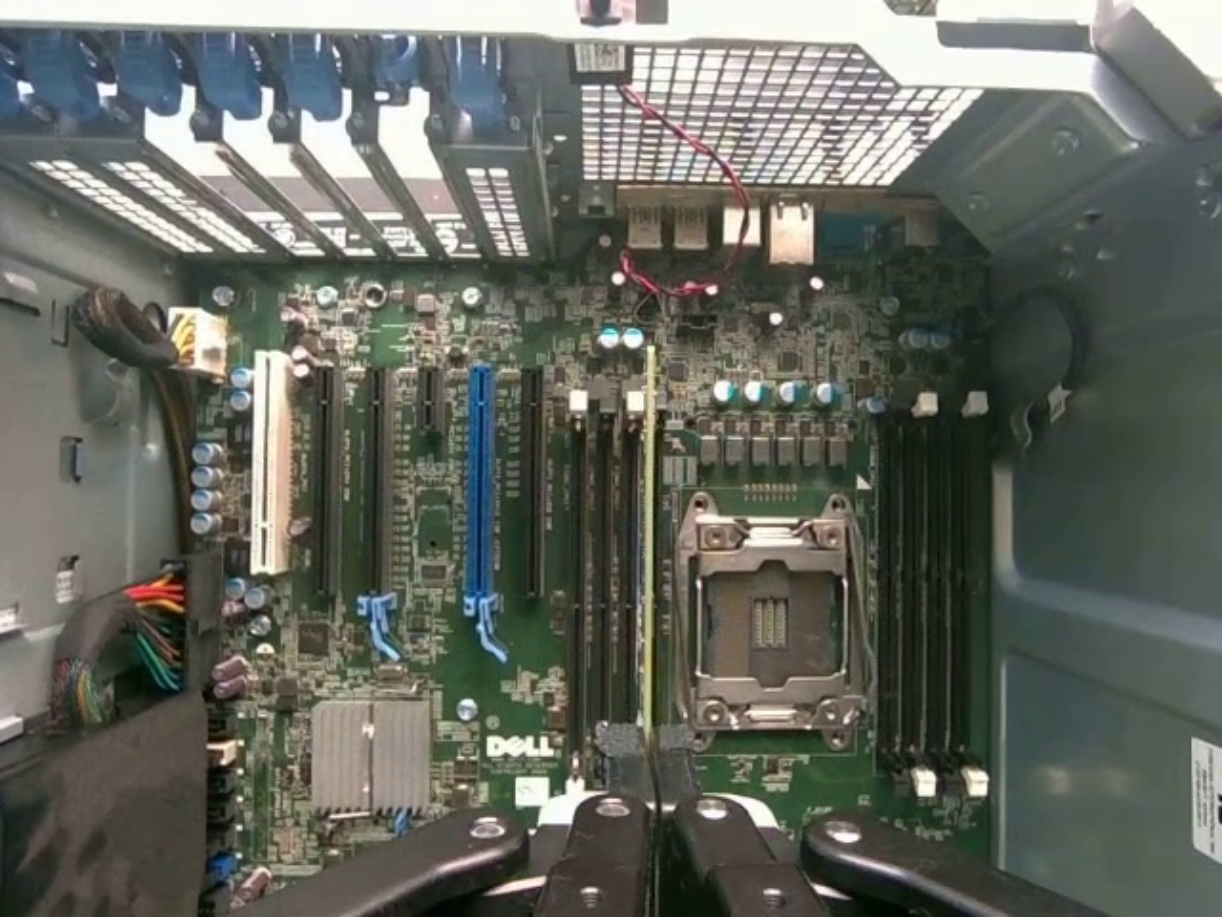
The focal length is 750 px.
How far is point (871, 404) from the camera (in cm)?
30.3
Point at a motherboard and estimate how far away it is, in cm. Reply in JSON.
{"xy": [524, 511], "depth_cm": 30.2}
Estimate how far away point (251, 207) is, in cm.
24.7
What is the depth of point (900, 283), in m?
0.311
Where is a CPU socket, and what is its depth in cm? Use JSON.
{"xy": [766, 660], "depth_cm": 30.2}
